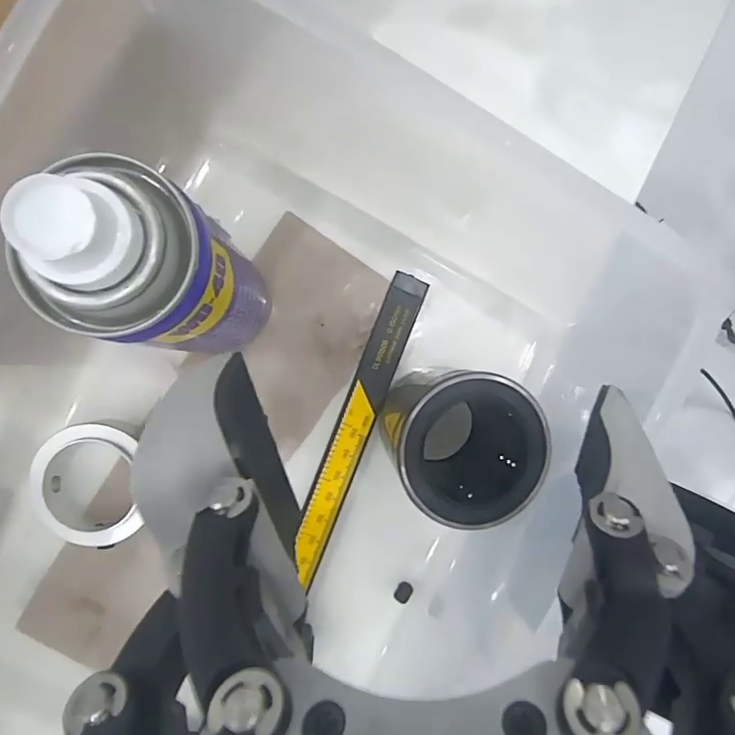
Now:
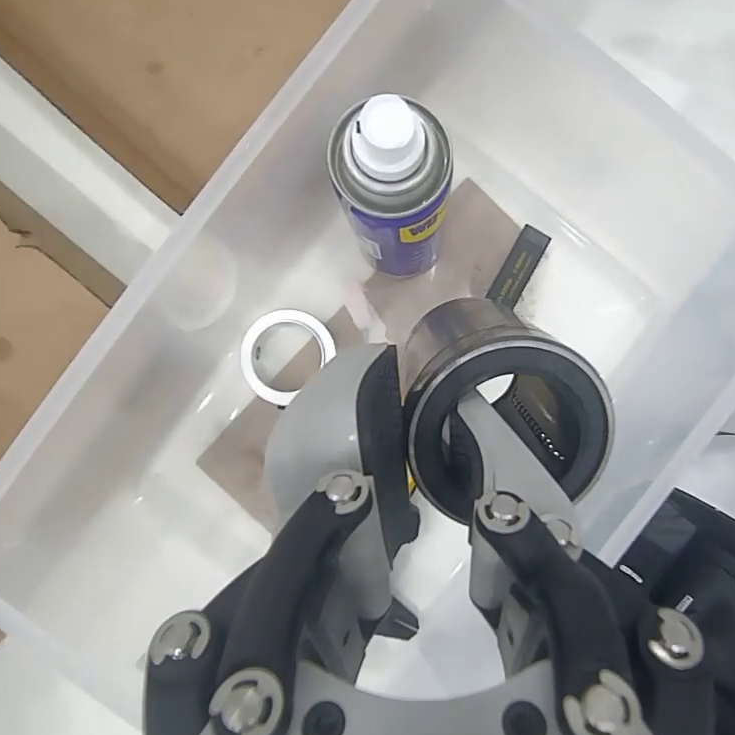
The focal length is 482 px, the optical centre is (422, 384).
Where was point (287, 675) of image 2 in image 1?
on the gripper
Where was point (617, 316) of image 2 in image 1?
[500, 350]
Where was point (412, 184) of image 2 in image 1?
[138, 285]
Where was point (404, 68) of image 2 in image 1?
[150, 95]
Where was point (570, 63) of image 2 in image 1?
[353, 69]
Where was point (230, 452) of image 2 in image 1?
[56, 606]
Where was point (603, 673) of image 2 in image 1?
on the gripper
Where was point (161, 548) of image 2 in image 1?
[5, 730]
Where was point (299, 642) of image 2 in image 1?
on the gripper
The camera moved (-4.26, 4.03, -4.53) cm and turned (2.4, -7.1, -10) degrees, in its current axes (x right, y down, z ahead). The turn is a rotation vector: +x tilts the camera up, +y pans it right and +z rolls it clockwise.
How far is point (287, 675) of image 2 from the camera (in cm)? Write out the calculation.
In image 1: it moves with the camera, so can't triangulate
Depth: about 6.5 cm
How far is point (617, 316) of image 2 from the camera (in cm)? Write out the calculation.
In image 1: (500, 350)
Lens distortion: small
With the camera's turn undone = (500, 350) rotated by (-2.4, 7.1, 10) degrees = (566, 389)
Disparity in y = 389 - 316 = 73 px
Pixels from centre = 389 - 384 = 5 px
Depth = (focal length * move down - pixels from centre * move ahead) / disparity = (482 * 4.03 - 5 * (-4.53)) / 73 = (1942.46 - (-22.65)) / 73 = 1965.11 / 73 = 26.9 cm
